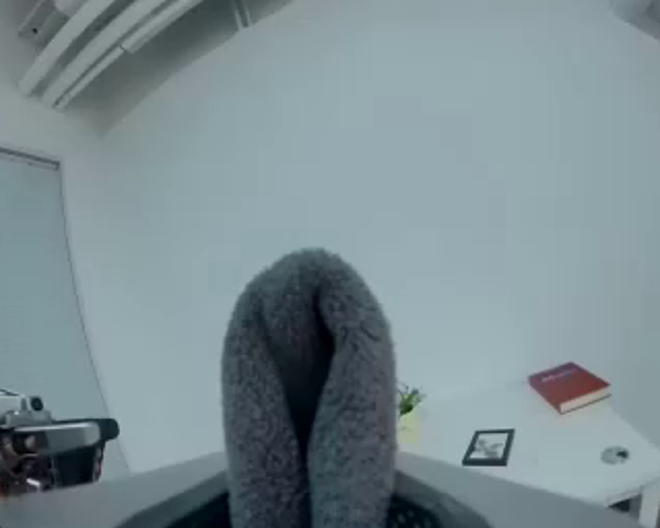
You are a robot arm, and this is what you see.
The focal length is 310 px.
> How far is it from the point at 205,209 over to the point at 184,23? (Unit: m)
Approx. 1.16 meters.
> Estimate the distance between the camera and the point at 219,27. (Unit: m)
Approx. 1.37 meters.
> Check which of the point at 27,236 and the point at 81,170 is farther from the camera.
The point at 81,170.
